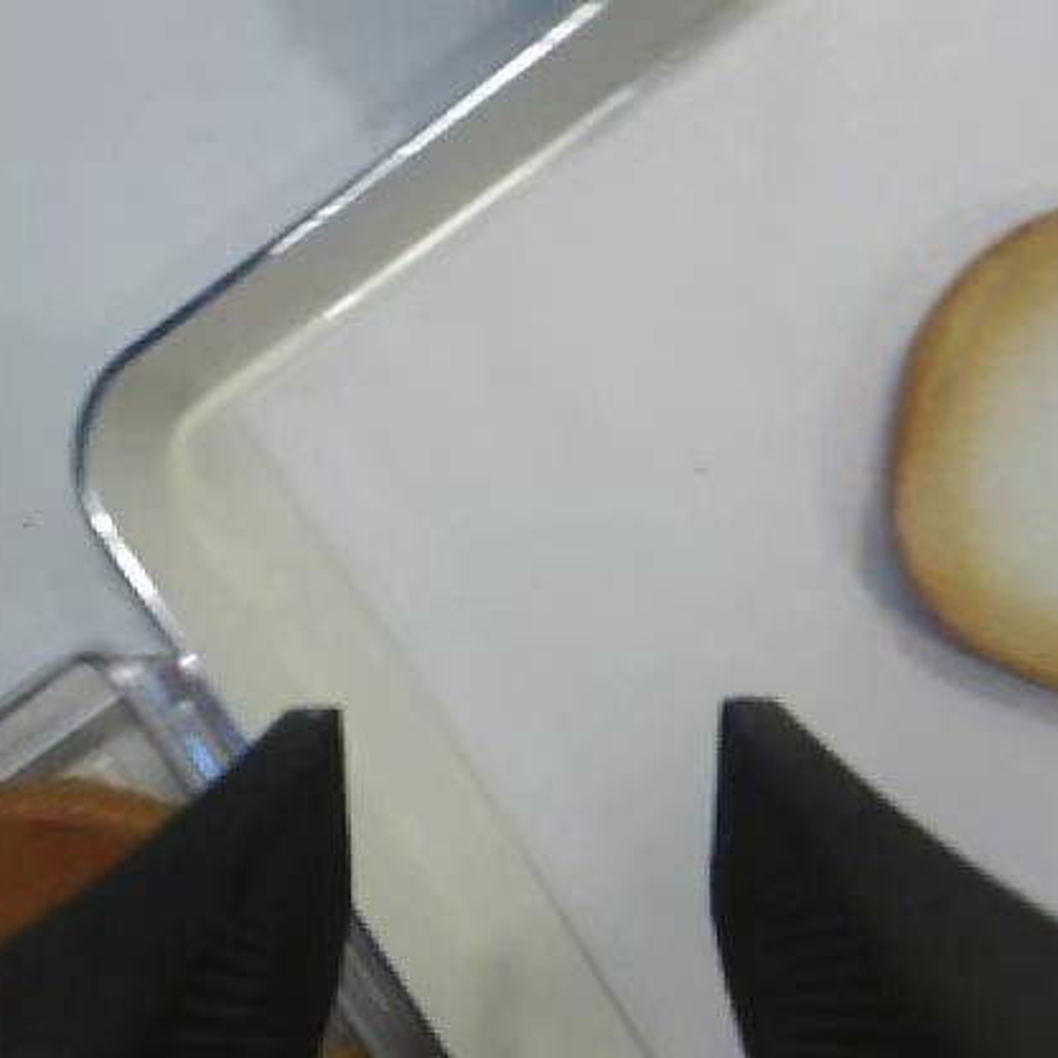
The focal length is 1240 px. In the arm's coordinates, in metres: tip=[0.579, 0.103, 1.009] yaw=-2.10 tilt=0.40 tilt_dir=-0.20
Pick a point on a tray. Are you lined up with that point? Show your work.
Tray: at (130, 723)
Where the gripper would land: (606, 683)
Error right in the picture ≈ -0.095 m
Error up in the picture ≈ -0.004 m
Picture right, in the arm's axes = (cos(yaw), sin(yaw)) = (cos(-2.10), sin(-2.10)) = (-0.505, -0.863)
Picture up, in the arm's axes = (-sin(yaw), cos(yaw)) = (0.863, -0.505)
Move = error right * picture right + error up * picture up = -0.095 * (-0.505, -0.863) + (-0.004) * (0.863, -0.505) = (0.045, 0.084) m
Target = tip + move = (0.579, 0.103) + (0.045, 0.084) = (0.624, 0.187) m
Distance to move = sqrt(0.045^2 + 0.084^2) = 0.095 m
Lined up (within 0.02 m)? 0.095 >= 0.02, so no
